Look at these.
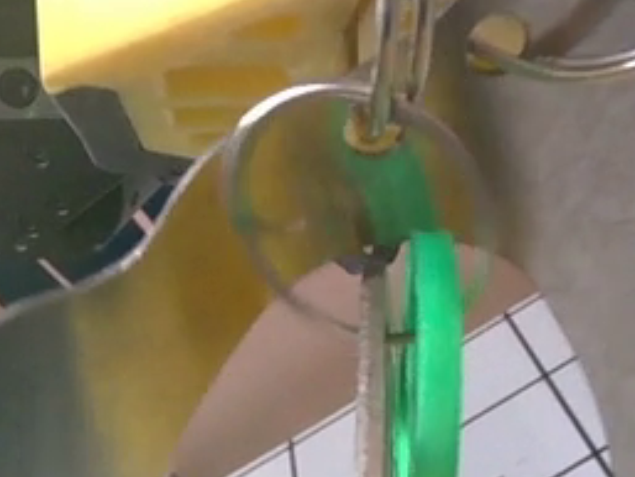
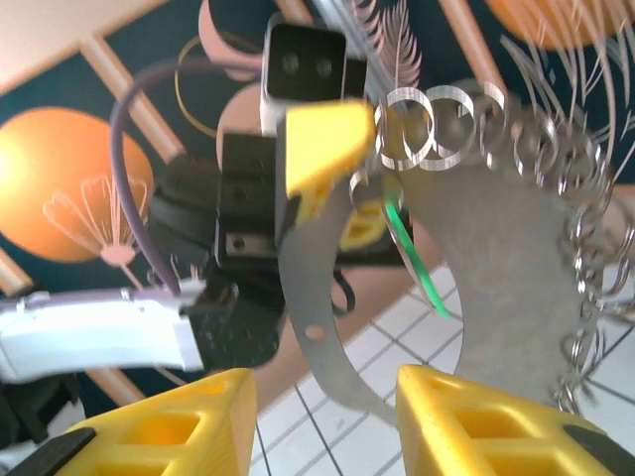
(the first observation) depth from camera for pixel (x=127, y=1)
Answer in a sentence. Seen from the camera, pixel (x=127, y=1) lies at a depth of 3.0 inches.
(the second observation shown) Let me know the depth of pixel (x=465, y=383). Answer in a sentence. The depth of pixel (x=465, y=383) is 3.1 inches.
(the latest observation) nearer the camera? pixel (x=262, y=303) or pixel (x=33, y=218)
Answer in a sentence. Of the two, pixel (x=262, y=303) and pixel (x=33, y=218), the one nearest the camera is pixel (x=262, y=303).
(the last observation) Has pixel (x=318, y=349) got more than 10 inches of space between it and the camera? No.
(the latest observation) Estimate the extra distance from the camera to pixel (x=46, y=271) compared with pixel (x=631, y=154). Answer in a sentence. The difference in camera distance, pixel (x=46, y=271) minus pixel (x=631, y=154), is 7.9 inches.
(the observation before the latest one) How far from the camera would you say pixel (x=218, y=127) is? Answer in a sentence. From the lens, pixel (x=218, y=127) is about 3.6 inches away.
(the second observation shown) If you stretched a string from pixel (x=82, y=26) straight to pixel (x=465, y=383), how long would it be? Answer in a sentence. Going straight from pixel (x=82, y=26) to pixel (x=465, y=383) covers 31.9 inches.
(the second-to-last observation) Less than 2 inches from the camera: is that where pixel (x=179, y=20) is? No.
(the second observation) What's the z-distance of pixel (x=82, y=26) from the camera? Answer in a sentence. The depth of pixel (x=82, y=26) is 25.6 inches.
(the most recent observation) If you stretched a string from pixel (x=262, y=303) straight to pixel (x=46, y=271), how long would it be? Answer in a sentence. Taking depth into account, pixel (x=262, y=303) and pixel (x=46, y=271) are 23.6 inches apart.
